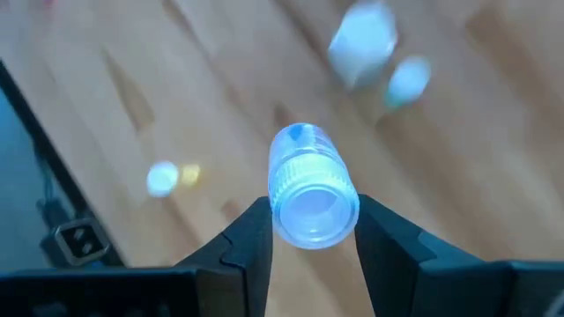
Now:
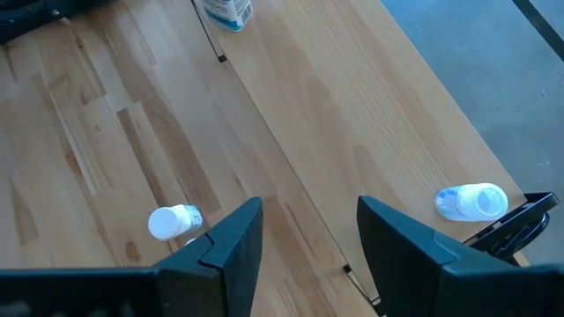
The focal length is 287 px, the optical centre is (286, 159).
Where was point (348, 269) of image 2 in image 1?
out of view
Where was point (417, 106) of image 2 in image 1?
out of view
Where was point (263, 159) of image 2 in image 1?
out of view
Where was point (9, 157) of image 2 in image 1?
[92, 17]
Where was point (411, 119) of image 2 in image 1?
out of view
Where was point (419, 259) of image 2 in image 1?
on the gripper
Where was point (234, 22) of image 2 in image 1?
out of view
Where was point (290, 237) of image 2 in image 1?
[532, 59]
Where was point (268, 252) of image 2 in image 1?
[496, 88]
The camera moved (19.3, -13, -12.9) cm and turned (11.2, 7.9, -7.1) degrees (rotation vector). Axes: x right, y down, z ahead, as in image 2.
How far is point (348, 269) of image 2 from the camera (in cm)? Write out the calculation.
Match in image 1: out of view, so can't triangulate
Estimated depth ≈ 42.9 cm
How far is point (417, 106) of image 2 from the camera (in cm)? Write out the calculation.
Match in image 1: out of view, so can't triangulate
Estimated depth ≈ 31.8 cm
